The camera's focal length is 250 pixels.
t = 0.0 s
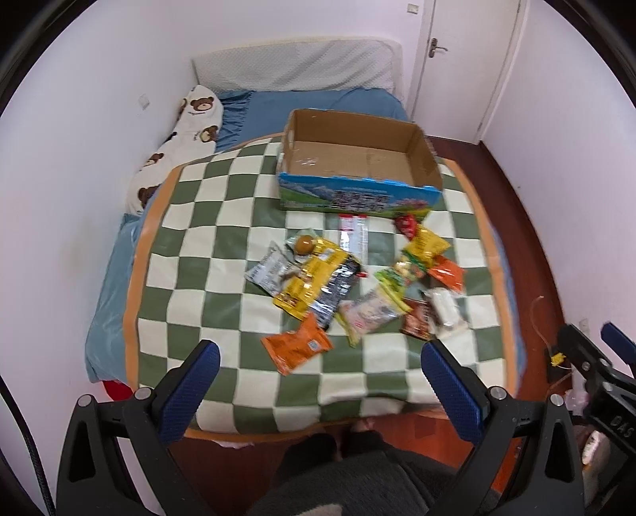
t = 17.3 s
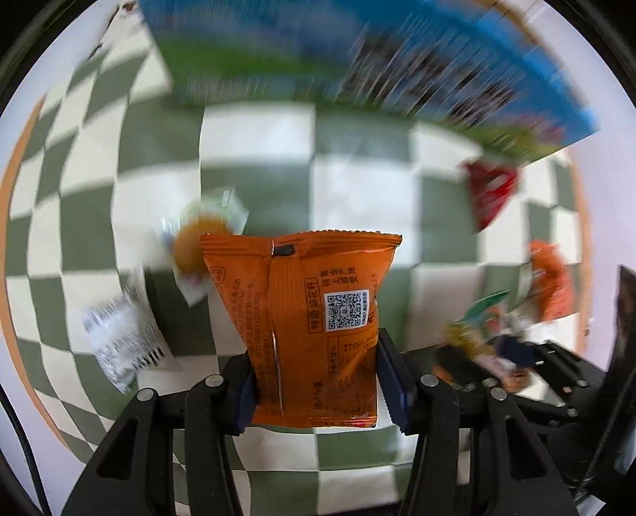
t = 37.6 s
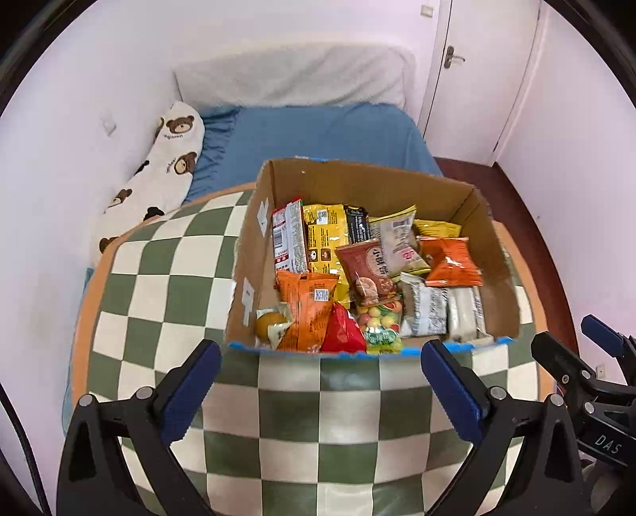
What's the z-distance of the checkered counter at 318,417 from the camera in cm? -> 27.4 cm
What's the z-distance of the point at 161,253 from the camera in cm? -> 35.1 cm
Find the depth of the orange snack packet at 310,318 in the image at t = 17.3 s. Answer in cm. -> 8.6 cm
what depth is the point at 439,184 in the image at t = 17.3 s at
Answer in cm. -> 18.9 cm
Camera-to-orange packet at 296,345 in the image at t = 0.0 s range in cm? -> 40.6 cm
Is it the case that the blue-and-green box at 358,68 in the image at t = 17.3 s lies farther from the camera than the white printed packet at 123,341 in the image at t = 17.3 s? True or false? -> false
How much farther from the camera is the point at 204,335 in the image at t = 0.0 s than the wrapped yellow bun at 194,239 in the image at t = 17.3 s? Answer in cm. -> 25.3 cm
